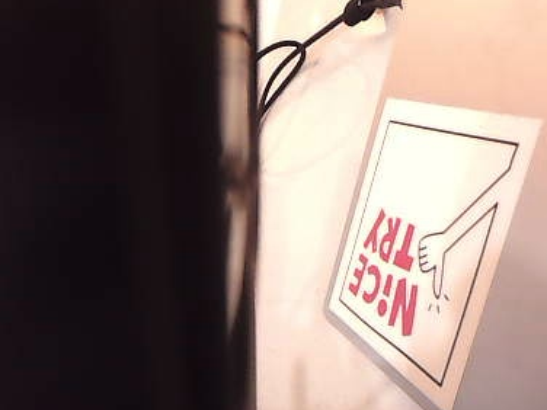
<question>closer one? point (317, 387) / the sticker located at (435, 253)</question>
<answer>The sticker located at (435, 253)</answer>
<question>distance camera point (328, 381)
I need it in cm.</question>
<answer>28.7 centimetres</answer>
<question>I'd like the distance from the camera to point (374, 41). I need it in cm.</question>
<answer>33.2 centimetres</answer>
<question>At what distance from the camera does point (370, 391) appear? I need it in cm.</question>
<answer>25.5 centimetres</answer>
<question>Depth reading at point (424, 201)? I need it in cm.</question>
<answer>23.1 centimetres</answer>
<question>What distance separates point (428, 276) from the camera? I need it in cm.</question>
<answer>22.0 centimetres</answer>
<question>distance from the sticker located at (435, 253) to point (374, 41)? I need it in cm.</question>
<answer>14.9 centimetres</answer>
